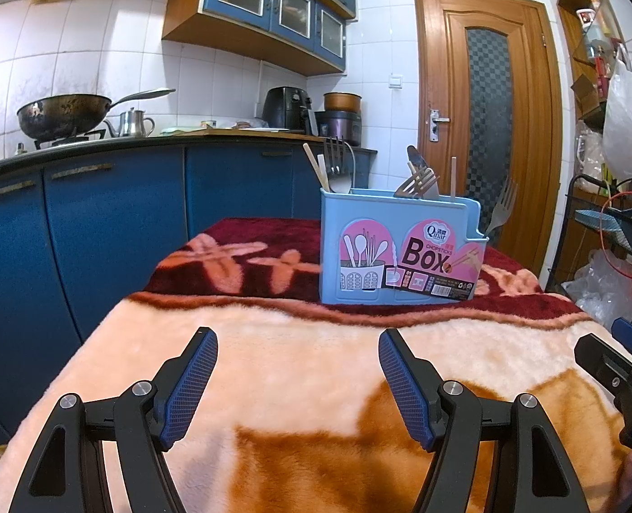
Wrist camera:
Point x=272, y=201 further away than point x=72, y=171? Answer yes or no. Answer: Yes.
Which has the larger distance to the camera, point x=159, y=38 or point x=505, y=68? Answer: Point x=505, y=68.
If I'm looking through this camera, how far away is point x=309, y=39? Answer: ~115.1 cm.
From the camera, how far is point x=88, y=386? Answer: ~13.1 cm.
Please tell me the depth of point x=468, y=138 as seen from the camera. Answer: ~122.4 cm.
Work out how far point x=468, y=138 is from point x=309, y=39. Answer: ~98.5 cm.
